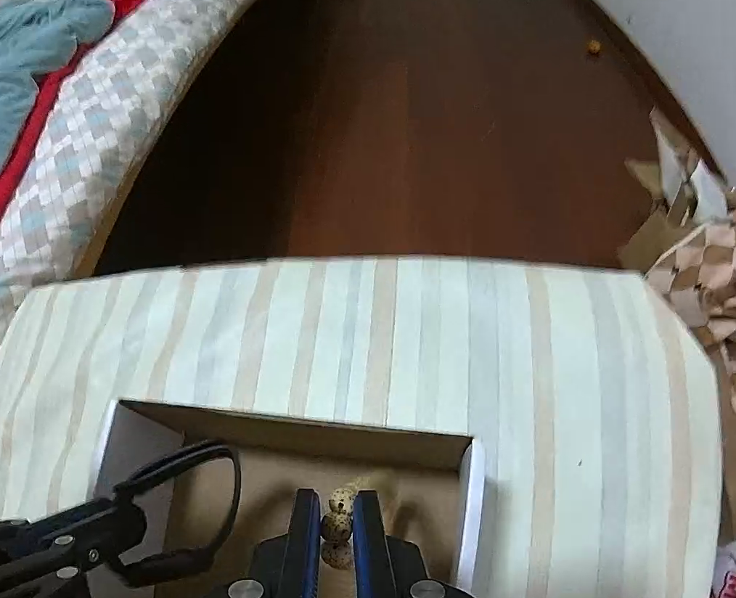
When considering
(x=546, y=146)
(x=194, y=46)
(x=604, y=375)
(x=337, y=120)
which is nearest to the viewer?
(x=604, y=375)

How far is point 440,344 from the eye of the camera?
0.262 meters

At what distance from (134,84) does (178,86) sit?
75 mm

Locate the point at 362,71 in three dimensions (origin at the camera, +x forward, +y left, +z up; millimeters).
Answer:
(1240, 5, 699)

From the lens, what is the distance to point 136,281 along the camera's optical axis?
1.092ft

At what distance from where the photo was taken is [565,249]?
32.11 inches

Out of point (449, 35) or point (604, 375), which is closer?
point (604, 375)

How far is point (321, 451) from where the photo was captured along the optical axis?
0.225m

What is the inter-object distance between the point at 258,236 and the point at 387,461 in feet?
2.594

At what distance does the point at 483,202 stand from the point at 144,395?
0.782 metres

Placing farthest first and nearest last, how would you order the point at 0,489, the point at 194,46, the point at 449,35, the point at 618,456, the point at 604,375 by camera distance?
the point at 449,35
the point at 194,46
the point at 0,489
the point at 604,375
the point at 618,456

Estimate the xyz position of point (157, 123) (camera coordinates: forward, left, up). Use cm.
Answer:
(56.4, 29.2, 26.9)

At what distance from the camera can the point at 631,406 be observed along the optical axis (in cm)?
21.8

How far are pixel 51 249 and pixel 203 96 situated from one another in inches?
44.07

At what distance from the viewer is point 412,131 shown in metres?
1.048

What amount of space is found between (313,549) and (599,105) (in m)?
1.307

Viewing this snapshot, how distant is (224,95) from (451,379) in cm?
136.5

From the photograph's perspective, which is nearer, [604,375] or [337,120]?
[604,375]

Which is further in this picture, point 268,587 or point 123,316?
point 123,316

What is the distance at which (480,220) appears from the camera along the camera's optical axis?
0.877 meters

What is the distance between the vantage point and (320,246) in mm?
898

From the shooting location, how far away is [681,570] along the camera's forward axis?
6.61 inches

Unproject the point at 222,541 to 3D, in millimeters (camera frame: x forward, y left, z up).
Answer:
(206, 79, -128)
